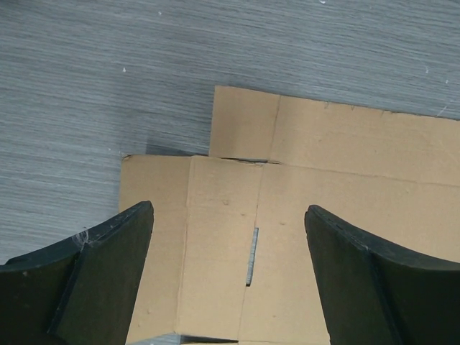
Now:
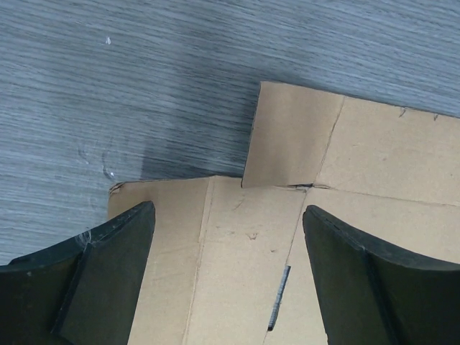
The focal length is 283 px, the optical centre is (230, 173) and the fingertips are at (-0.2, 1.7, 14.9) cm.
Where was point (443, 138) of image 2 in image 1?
[362, 123]
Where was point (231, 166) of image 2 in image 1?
[206, 149]
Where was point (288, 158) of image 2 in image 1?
[246, 141]
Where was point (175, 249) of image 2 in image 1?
[168, 210]
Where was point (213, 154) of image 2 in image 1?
[194, 141]
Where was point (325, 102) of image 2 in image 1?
[266, 100]
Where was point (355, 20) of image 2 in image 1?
[282, 46]
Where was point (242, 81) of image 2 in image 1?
[210, 90]
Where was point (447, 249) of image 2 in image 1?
[387, 214]
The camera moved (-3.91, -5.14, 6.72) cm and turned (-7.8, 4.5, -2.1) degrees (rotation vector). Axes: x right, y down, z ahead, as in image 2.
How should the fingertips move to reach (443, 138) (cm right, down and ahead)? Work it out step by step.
Match in image 1: (362, 123)
Lens distortion: small
With the camera's turn undone = (362, 123) rotated by (7.8, -4.5, 2.1) degrees = (342, 89)
Disparity in x = 342 - 443 = -101 px
Pixels from centre = 342 - 230 = 112 px
Depth = (focal length × move right - pixels from centre × move ahead) / disparity = (283 × (-3.91) - 112 × 6.72) / (-101) = (-1106.53 - 752.64) / (-101) = -1859.17 / (-101) = 18.4 cm
Right of the camera ≈ 14.1 cm
Down from the camera ≈ -2.3 cm
Offset = (right, down, depth) - fingertips = (14.1, -2.3, 18.4) - (-0.2, 1.7, 14.9) = (14.3, -4.0, 3.5) cm
Between the fingers? no
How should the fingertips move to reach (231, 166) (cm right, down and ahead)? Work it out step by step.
Match in image 1: (206, 149)
Lens distortion: small
With the camera's turn undone = (206, 149) rotated by (7.8, -4.5, 2.1) degrees = (184, 108)
Disparity in y = 108 - 166 = -58 px
Pixels from centre = 108 - 173 = -65 px
Depth = (focal length × move down - pixels from centre × move ahead) / disparity = (283 × (-5.14) - (-65) × 6.72) / (-58) = (-1454.62 - (-436.8)) / (-58) = -1017.82 / (-58) = 17.5 cm
Right of the camera = (x - centre x) × depth / focal length = (231 - 230) × 17.5 / 283 = 0.1 cm
Down from the camera = (y - centre y) × depth / focal length = (166 - 173) × 17.5 / 283 = -0.4 cm
Offset = (right, down, depth) - fingertips = (0.1, -0.4, 17.5) - (-0.2, 1.7, 14.9) = (0.3, -2.1, 2.6) cm
Between the fingers? no
